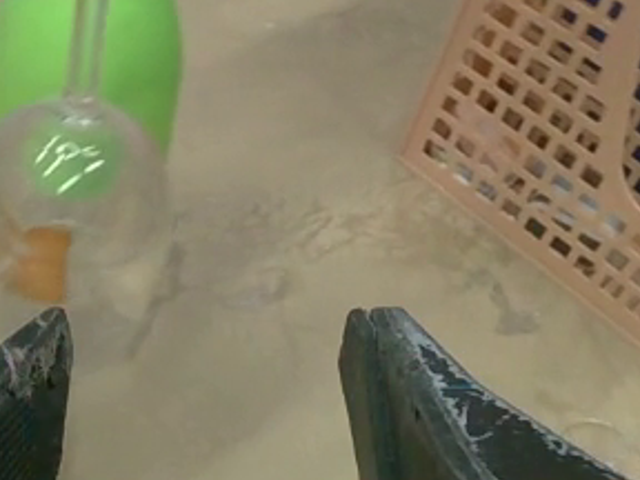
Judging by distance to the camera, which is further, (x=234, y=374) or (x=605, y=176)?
(x=605, y=176)

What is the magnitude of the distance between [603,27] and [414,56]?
10.23 inches

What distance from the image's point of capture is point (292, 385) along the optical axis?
0.551m

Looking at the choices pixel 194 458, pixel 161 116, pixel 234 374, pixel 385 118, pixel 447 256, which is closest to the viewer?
pixel 161 116

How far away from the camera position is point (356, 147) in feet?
2.287

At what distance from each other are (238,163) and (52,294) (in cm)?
36.4

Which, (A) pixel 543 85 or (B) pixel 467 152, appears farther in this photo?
(B) pixel 467 152

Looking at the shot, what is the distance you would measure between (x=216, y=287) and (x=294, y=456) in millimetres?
117

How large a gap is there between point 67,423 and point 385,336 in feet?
1.331

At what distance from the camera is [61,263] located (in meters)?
0.294

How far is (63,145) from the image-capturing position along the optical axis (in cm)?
27.8

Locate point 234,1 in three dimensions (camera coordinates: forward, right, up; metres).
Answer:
(0.782, -0.072, 0.199)

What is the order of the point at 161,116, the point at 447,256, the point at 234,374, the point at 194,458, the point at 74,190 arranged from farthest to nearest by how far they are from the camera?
the point at 447,256 → the point at 234,374 → the point at 194,458 → the point at 161,116 → the point at 74,190

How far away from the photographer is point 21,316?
308 millimetres

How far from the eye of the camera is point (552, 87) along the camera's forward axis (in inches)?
23.10

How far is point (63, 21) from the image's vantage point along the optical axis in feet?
1.086

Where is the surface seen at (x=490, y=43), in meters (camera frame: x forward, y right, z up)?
(0.605, 0.107, 0.126)

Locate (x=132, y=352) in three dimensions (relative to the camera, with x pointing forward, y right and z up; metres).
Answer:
(0.538, -0.106, -0.062)

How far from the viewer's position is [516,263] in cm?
66.1

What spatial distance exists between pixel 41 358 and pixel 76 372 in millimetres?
414

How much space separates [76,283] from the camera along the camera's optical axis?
30.2cm

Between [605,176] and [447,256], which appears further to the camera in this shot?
[447,256]

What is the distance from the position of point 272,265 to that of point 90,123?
0.333 meters
